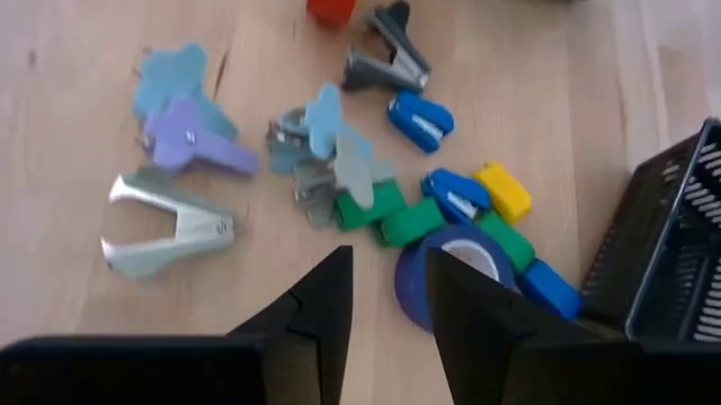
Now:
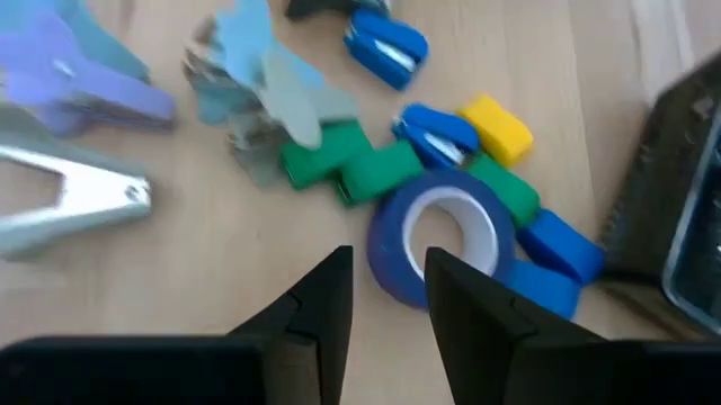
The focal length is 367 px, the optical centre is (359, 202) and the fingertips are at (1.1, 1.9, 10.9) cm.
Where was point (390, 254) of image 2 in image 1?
[415, 289]
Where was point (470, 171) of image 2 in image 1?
[481, 226]
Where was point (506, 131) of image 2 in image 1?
[511, 194]
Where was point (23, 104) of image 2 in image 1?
[159, 163]
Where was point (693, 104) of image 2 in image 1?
[665, 171]
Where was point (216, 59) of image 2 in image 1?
[293, 128]
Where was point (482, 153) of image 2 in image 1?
[492, 211]
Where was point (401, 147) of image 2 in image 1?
[428, 204]
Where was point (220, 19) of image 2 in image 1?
[307, 108]
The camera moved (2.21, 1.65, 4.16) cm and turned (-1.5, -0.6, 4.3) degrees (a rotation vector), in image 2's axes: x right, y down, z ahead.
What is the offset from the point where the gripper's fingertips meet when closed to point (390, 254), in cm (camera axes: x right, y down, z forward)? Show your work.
Same point in image 1: (415, 289)
Lens distortion: small
Without the rotation = (415, 289) rotated by (1.5, 0.6, -4.3) degrees = (425, 275)
Shift in x = 425 - 390 = 35 px
Pixels from centre = 425 - 359 = 66 px
Depth = (focal length * move right - pixels from centre * move ahead) / shift = (367 * 2.21 - 66 * 4.16) / 35 = (811.07 - 274.56) / 35 = 536.51 / 35 = 15.3 cm
Right of the camera = (x - centre x) * depth / focal length = (390 - 359) * 15.3 / 367 = 1.3 cm
Down from the camera = (y - centre y) * depth / focal length = (254 - 202) * 15.3 / 367 = 2.2 cm
Offset = (right, down, depth) - fingertips = (1.3, 2.2, 15.3) - (1.1, 1.9, 10.9) = (0.2, 0.3, 4.4) cm
Between the fingers? no
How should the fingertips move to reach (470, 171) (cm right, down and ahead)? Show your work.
Same point in image 1: (481, 226)
Lens distortion: small
Without the rotation = (481, 226) rotated by (1.5, 0.6, -4.3) degrees = (486, 207)
Shift in y = 207 - 171 = 36 px
Pixels from centre = 207 - 202 = 5 px
Depth = (focal length * move down - pixels from centre * move ahead) / shift = (367 * 1.65 - 5 * 4.16) / 36 = (605.55 - 20.8) / 36 = 584.75 / 36 = 16.2 cm
Right of the camera = (x - centre x) * depth / focal length = (470 - 359) * 16.2 / 367 = 4.9 cm
Down from the camera = (y - centre y) * depth / focal length = (171 - 202) * 16.2 / 367 = -1.4 cm
Offset = (right, down, depth) - fingertips = (4.9, -1.4, 16.2) - (1.1, 1.9, 10.9) = (3.8, -3.3, 5.3) cm
Between the fingers? no
